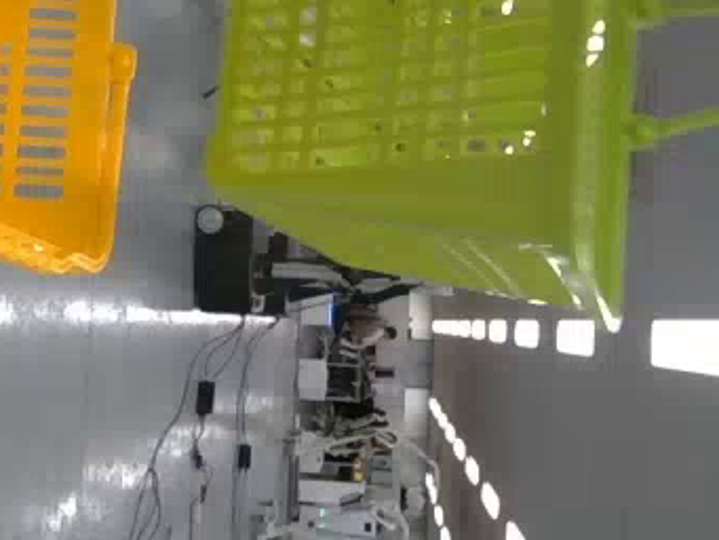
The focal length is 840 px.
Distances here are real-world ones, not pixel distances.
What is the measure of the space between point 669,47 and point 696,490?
8.418ft

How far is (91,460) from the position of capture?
3.013 meters

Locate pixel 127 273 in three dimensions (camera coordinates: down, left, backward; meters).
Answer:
(0.014, 0.966, -3.398)

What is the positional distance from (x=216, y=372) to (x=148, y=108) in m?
2.077

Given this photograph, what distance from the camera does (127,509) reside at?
347.5 cm

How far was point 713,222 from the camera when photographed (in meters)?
4.362

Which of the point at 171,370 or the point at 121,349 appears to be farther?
the point at 171,370

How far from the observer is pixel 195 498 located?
4709mm

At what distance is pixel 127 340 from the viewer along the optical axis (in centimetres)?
341.8

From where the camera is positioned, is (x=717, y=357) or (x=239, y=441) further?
(x=239, y=441)

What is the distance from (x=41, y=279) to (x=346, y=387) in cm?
649.7

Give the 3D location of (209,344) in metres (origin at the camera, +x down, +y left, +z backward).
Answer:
(0.456, 0.910, -4.977)

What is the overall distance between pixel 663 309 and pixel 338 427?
15.491ft

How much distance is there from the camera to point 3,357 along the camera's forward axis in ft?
7.482

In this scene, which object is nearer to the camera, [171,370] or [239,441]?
[171,370]

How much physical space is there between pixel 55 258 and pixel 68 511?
106.17 inches

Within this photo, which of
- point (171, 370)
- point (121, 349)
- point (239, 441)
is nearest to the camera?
point (121, 349)

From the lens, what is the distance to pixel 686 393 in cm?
459.4

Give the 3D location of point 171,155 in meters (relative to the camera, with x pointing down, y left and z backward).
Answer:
(-0.565, 0.926, -4.056)

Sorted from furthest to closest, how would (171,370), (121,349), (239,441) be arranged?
1. (239,441)
2. (171,370)
3. (121,349)

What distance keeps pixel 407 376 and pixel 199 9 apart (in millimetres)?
5442

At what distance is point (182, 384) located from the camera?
435.0 cm

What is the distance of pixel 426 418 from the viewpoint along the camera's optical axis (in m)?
9.073
